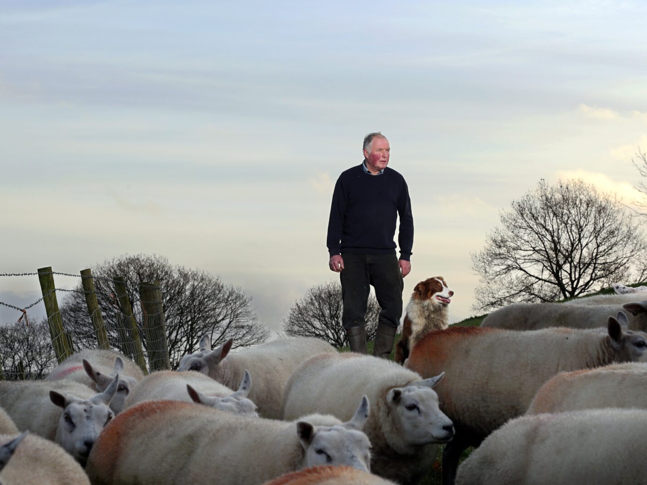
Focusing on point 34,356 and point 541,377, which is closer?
point 541,377

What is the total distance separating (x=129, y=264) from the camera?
42404 millimetres

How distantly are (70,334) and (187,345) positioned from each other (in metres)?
20.3

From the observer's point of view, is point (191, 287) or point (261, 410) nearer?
point (261, 410)

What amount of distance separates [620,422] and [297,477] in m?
2.11

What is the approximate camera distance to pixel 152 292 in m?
16.8

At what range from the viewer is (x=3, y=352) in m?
22.1

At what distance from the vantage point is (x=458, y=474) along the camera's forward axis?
17.0ft

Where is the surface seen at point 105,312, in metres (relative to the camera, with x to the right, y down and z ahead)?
(-6.92, 2.21, 25.48)

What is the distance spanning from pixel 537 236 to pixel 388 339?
124ft

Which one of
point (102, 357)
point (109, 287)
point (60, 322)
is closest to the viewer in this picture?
point (102, 357)

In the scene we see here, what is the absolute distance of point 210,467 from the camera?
210 inches

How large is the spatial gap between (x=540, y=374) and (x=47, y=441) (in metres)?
4.43

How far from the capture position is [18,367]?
12.2 m

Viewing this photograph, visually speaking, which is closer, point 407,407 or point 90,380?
point 407,407

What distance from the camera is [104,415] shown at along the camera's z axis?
7.04 meters

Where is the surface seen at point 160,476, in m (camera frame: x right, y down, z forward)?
(-1.13, 1.63, 5.57)

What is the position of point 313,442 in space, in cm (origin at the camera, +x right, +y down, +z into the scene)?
(-6, 121, 484)

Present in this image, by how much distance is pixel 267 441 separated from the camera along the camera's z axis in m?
5.23

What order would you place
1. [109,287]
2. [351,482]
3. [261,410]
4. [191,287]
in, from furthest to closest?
[191,287] → [109,287] → [261,410] → [351,482]

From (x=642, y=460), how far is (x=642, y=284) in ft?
104

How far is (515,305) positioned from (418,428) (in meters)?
5.40

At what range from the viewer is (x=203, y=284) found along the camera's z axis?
43.3 meters
